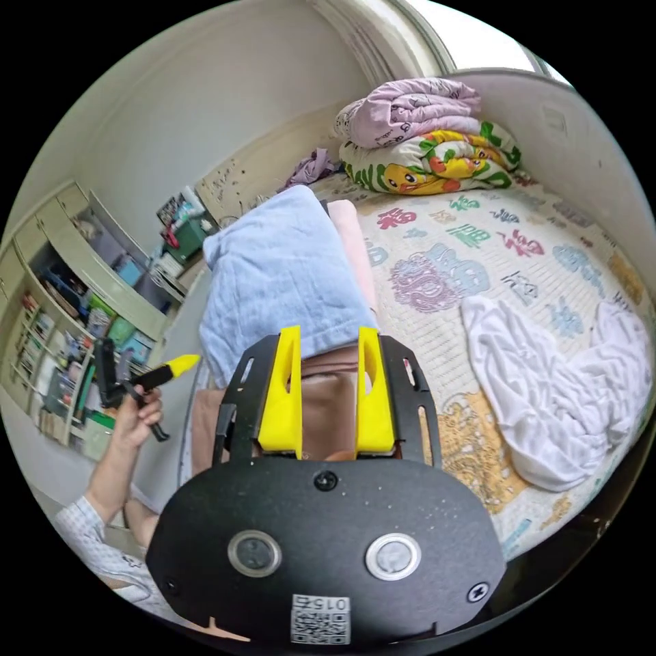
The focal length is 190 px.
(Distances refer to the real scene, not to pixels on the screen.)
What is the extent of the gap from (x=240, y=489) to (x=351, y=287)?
0.249 m

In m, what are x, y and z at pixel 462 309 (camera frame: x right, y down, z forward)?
(0.244, -0.040, 0.298)

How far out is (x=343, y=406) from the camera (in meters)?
0.248

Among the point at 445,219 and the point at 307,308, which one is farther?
the point at 445,219

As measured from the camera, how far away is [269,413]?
0.224ft

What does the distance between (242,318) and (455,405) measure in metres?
0.356

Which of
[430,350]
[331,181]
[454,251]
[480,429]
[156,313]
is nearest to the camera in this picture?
[480,429]

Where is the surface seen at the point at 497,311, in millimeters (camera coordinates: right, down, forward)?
(294, -35, 256)

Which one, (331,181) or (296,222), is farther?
(331,181)

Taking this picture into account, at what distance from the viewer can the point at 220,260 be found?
34.3 centimetres

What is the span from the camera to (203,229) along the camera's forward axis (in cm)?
179.2

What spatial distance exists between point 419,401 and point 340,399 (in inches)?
7.65

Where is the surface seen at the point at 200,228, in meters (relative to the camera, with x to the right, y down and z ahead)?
(-1.491, -1.193, 1.759)

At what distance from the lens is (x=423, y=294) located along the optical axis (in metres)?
0.357

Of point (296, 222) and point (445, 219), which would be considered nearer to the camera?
point (296, 222)

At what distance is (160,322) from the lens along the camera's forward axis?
230.4cm

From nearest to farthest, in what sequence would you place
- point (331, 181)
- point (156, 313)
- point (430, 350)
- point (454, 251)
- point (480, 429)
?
point (480, 429)
point (430, 350)
point (454, 251)
point (331, 181)
point (156, 313)

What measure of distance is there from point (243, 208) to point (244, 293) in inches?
84.19

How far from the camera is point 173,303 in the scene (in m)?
2.631

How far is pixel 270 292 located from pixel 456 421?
33.2cm

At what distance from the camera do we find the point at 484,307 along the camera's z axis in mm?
274

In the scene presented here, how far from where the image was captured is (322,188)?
4.111ft

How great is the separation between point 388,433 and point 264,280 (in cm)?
29.1
